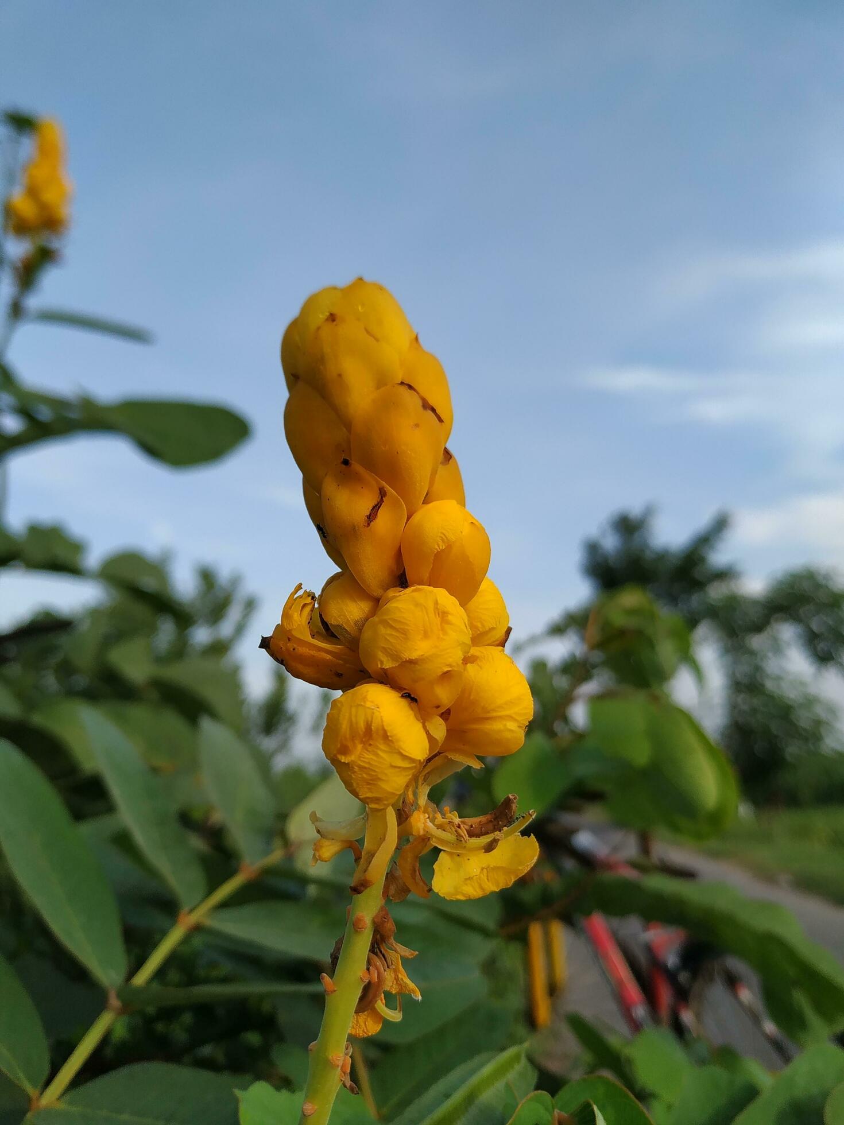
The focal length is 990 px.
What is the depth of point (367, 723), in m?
0.152
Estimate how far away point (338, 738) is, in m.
0.153
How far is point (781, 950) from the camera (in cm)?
28.3
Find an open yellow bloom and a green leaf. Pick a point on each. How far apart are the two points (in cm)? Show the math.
Open yellow bloom: at (375, 743), depth ≈ 15.2 cm
Green leaf: at (212, 992), depth ≈ 20.3 cm
Gap across the image ≈ 7.0 cm
Depth gap = 20.3 - 15.2 = 5.1 cm
Total distance = √(gap across the image² + depth gap²) = √(7.0² + 5.1²) = 8.7 cm
